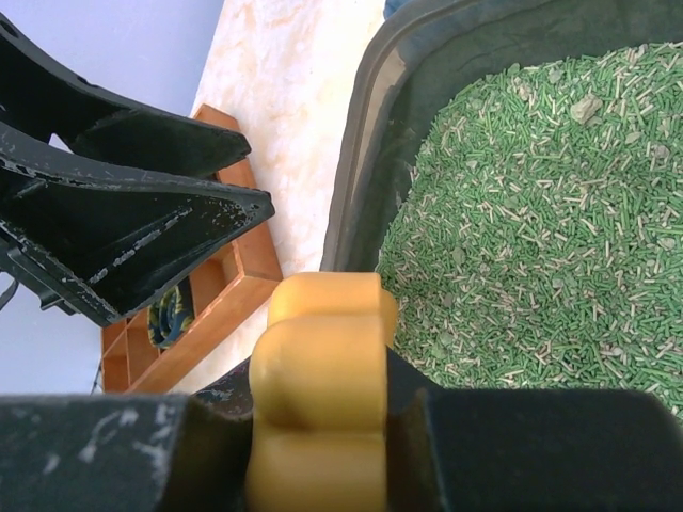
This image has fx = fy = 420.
Looking through the camera, the surface at x=83, y=106 is about 191mm away.
Of the surface at x=472, y=284 and the surface at x=124, y=243, the one nearer the lens is the surface at x=124, y=243.
Of the surface at x=445, y=398 and the surface at x=379, y=176, the more distant from the viewpoint is the surface at x=379, y=176.
A string stretched from the surface at x=82, y=282 to the surface at x=83, y=106 would measure 90mm.
